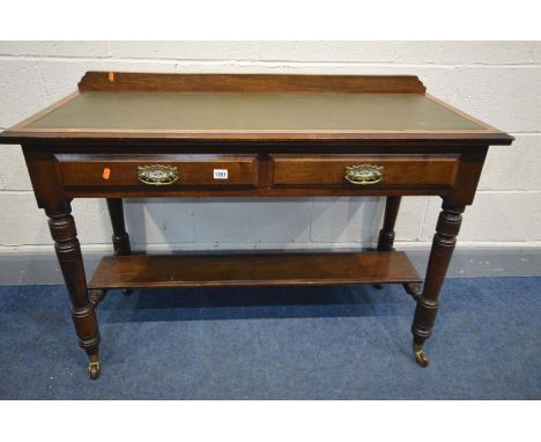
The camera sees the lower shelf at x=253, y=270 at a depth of 1.78 metres.
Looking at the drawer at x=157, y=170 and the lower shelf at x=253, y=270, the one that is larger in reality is the lower shelf.
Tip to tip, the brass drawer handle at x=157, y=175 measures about 0.09 metres.
